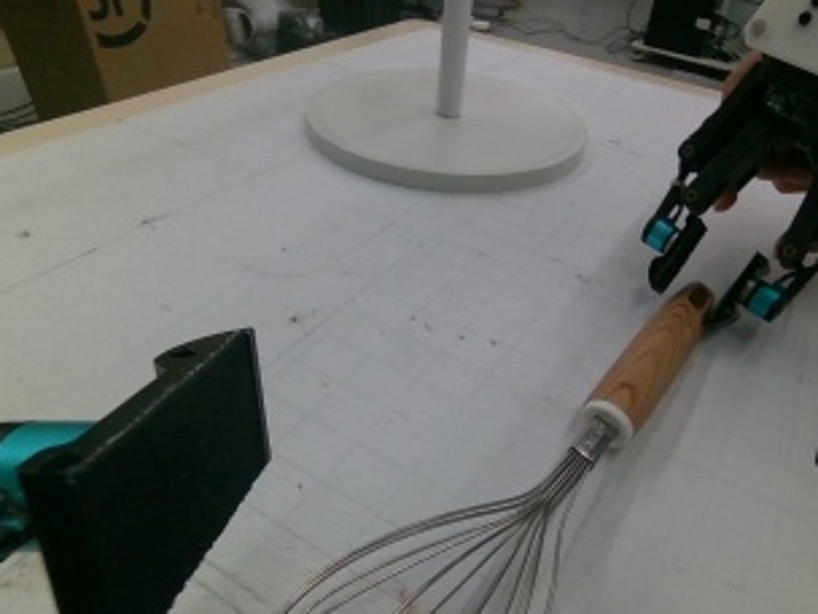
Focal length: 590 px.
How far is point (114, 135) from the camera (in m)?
0.38
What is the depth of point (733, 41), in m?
2.85
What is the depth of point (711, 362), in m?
0.27
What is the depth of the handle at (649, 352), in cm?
24.2
